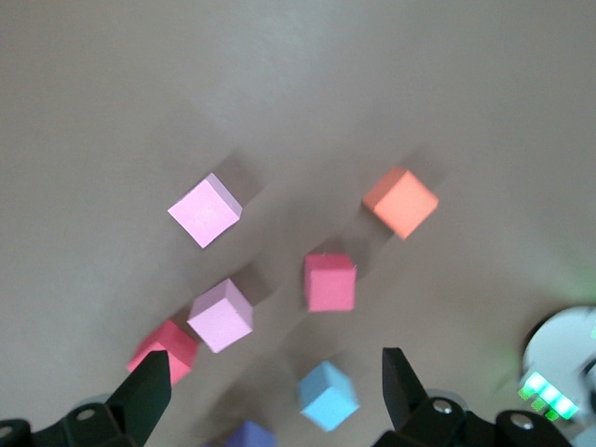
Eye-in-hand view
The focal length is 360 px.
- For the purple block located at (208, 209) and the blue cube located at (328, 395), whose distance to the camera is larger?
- the blue cube
